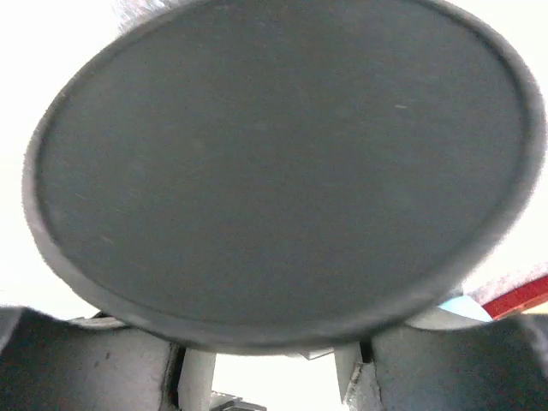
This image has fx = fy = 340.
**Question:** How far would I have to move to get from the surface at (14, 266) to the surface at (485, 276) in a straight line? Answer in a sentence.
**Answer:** The distance is about 51.8 centimetres.

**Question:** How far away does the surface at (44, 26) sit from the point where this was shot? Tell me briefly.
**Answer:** About 10.3 centimetres.

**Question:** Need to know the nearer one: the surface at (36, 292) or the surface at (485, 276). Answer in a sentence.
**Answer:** I'd say the surface at (36, 292).

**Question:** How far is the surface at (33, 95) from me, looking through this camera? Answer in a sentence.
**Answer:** I'd say 11.7 centimetres.

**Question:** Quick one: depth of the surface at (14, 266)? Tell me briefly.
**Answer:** 17.8 centimetres.

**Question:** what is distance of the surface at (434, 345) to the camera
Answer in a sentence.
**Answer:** It's about 4.6 centimetres away.

